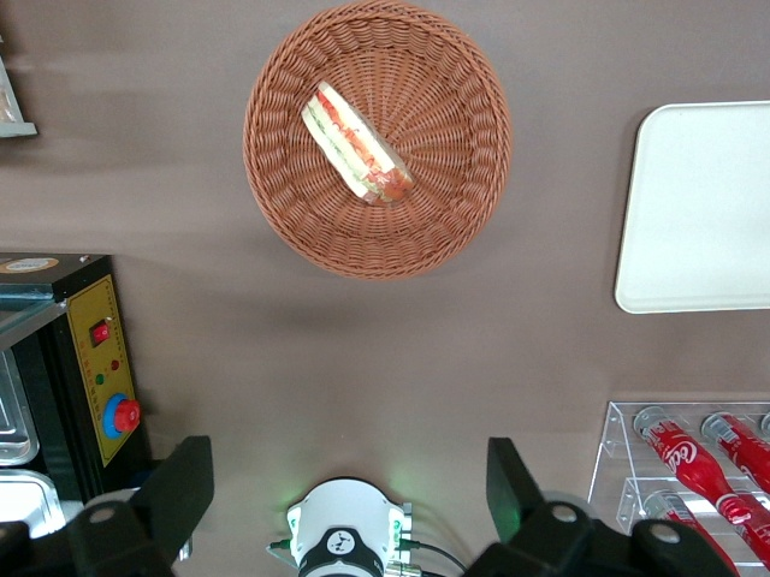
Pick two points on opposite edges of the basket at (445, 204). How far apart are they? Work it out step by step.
Real size ~ 29.1 cm
Opposite edges: (243, 140), (510, 140)
Size in pixels = 510 - 243 = 267 px
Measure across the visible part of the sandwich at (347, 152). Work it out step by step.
Real size ~ 5.4 cm
Opposite edges: (333, 166), (373, 129)
Size in pixels = sqrt((373 - 333)**2 + (166 - 129)**2) = 54 px
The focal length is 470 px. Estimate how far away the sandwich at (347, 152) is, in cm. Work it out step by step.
Depth = focal length * real size / size in pixels = 470 * 5.4 / 54 = 47.0 cm
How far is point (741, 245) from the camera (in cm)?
60.7
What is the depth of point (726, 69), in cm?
53.5
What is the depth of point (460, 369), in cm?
67.2
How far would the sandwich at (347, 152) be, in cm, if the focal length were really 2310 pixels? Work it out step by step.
Depth = focal length * real size / size in pixels = 2310 * 5.4 / 54 = 231.0 cm
